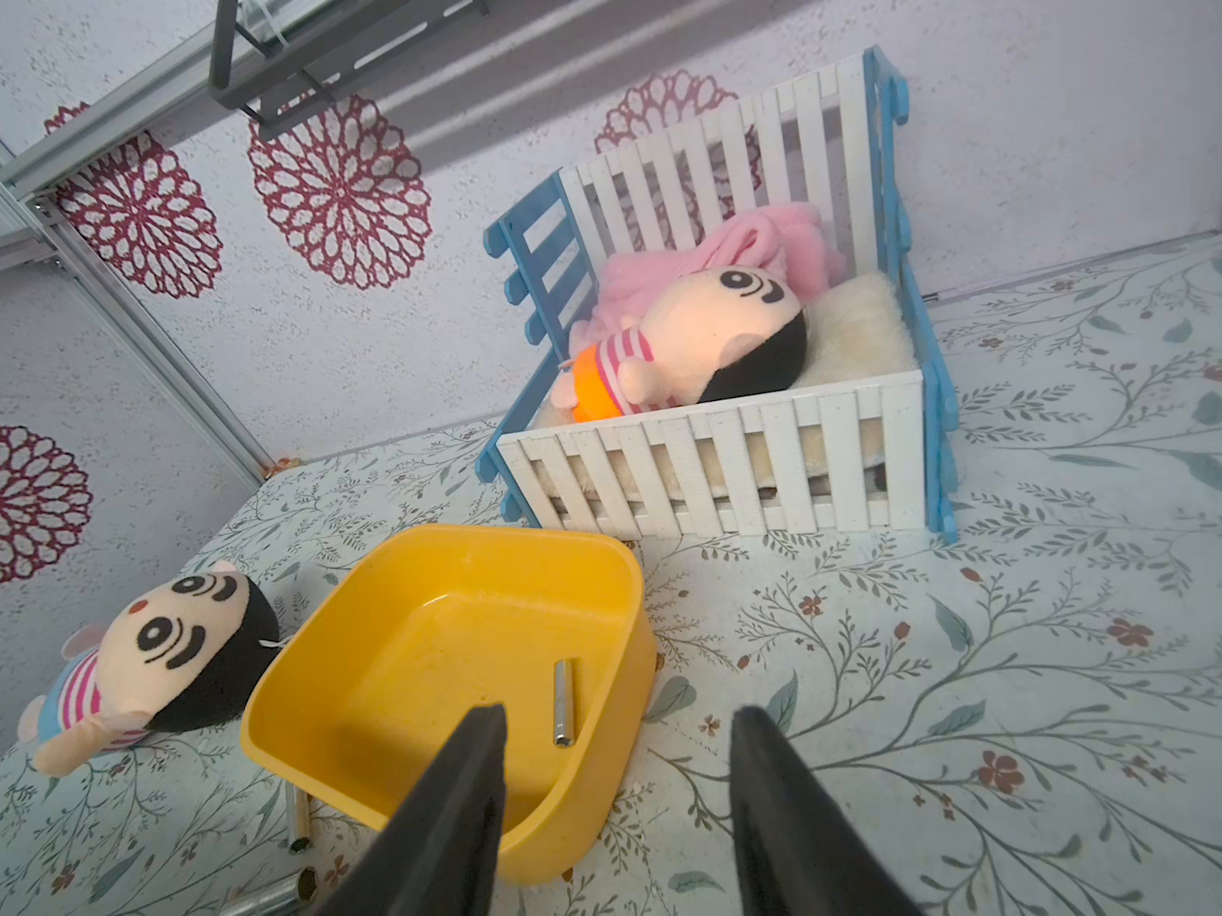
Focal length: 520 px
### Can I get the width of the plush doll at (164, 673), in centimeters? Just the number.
9.0

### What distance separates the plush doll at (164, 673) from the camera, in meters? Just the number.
0.366

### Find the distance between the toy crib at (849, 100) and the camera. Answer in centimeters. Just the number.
41.8

